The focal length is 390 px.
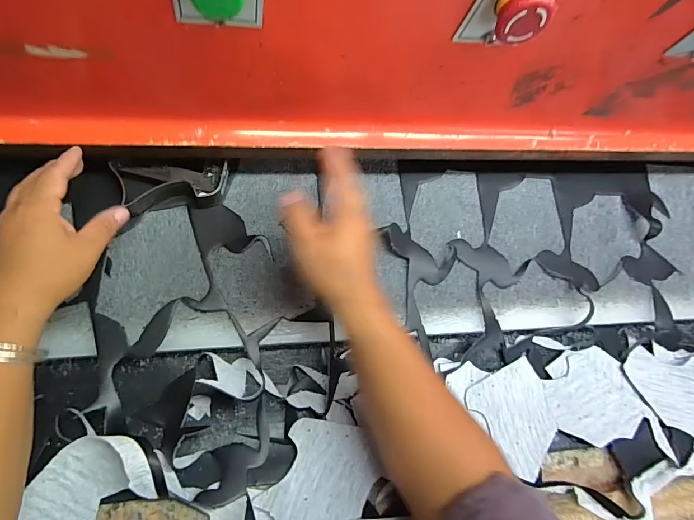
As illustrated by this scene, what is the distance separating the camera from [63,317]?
0.36 meters

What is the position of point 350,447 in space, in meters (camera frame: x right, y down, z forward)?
(0.002, 0.199, 0.415)

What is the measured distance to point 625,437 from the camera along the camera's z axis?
486 mm

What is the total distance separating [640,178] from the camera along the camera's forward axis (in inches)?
24.13

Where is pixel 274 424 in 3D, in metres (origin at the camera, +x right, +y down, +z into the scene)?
(-0.081, 0.180, 0.420)

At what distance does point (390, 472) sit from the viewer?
1.216ft

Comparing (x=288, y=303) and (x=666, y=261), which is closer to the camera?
(x=288, y=303)

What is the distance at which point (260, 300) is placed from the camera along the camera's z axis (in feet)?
1.38

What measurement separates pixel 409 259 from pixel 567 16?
263 mm

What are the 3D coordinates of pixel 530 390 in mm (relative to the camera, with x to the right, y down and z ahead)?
(223, 161, 500)

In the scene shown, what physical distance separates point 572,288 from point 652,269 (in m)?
0.14

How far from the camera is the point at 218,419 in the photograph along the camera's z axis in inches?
16.09

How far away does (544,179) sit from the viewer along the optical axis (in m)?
0.56

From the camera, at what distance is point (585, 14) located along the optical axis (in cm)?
32.3

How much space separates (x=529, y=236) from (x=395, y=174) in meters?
0.20

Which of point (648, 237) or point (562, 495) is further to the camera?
point (648, 237)

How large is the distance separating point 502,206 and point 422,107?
19.8 cm

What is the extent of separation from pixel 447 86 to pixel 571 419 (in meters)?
0.41

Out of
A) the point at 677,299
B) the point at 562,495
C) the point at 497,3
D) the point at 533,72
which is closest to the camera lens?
the point at 497,3

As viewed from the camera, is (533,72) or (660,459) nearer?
(533,72)

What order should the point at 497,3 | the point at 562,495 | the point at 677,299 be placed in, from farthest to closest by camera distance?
1. the point at 677,299
2. the point at 562,495
3. the point at 497,3

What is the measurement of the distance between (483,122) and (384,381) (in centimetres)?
30.1

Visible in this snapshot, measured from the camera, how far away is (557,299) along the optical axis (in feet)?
1.71
